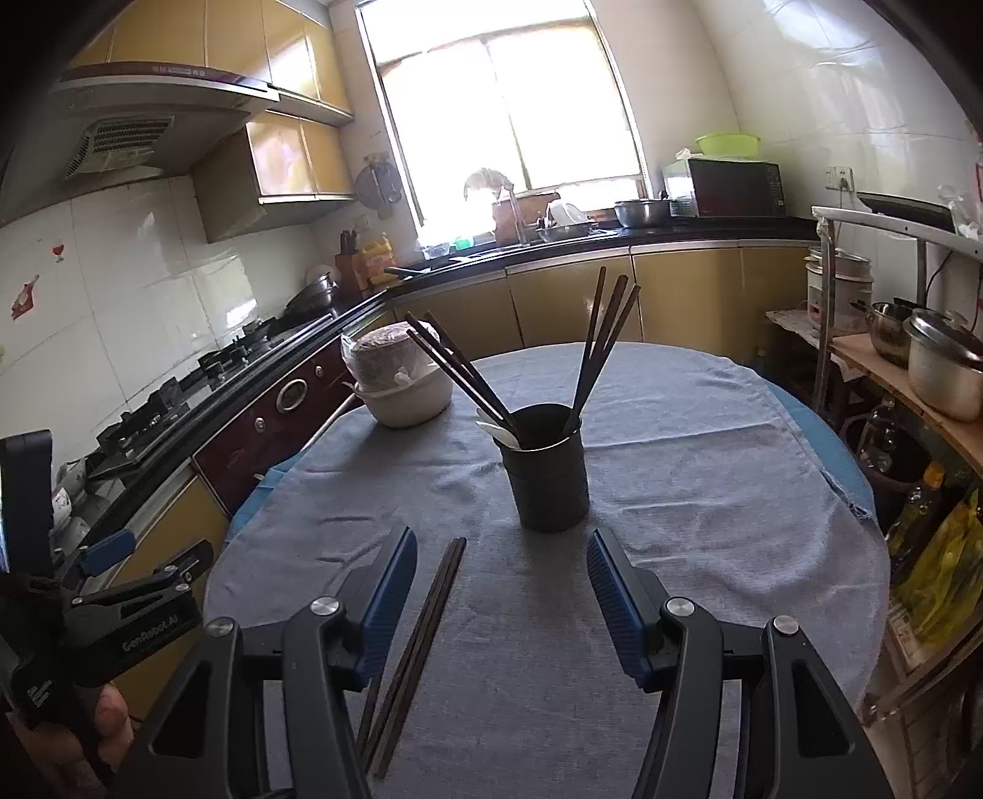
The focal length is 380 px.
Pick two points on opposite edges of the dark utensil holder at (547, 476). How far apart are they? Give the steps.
Real size: about 12.4 cm
Edges: (535, 405), (553, 532)
Size in pixels = sqrt((553 - 535)^2 + (532 - 405)^2) = 128 px
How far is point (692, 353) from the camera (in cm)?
61.0
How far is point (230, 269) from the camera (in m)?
1.098
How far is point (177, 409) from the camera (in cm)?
57.7
